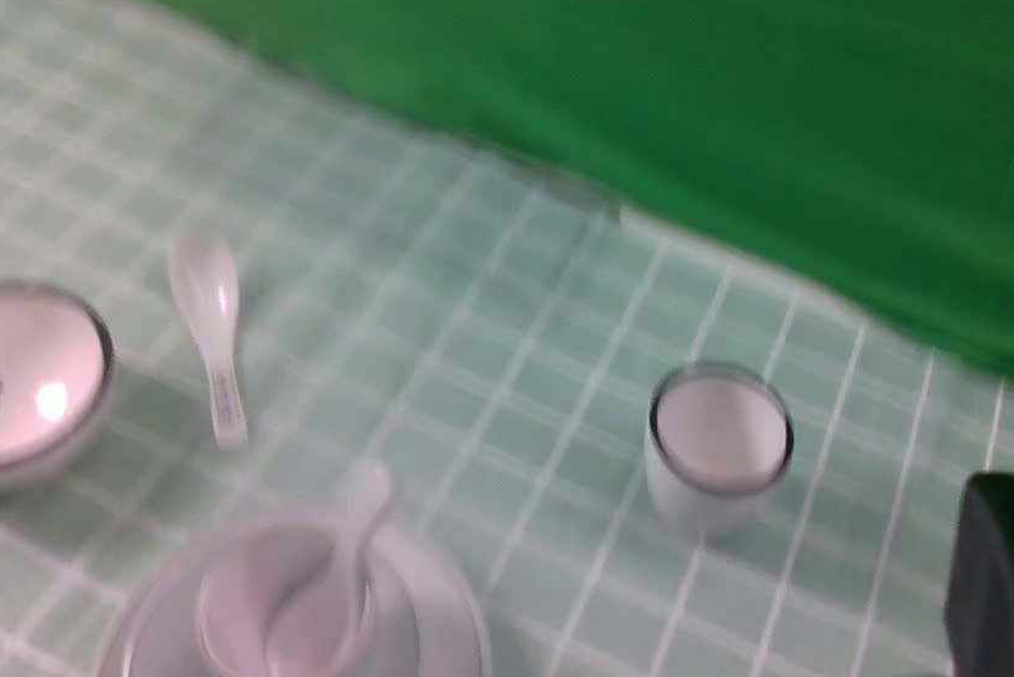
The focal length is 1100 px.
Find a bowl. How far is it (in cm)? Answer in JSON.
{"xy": [16, 322], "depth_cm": 59.7}
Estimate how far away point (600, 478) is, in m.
0.632
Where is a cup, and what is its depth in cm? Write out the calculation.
Position in the image: (720, 428)
Endpoints: (705, 538), (730, 364)
Apparent span = √((730 − 705)² + (538 − 364)²) = 176 px
True span ≈ 9.7 cm
Distance = focal length × true span / apparent span = 1100 × 9.7 / 176 = 60.6 cm
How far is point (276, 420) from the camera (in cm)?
62.4
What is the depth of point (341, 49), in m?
0.796
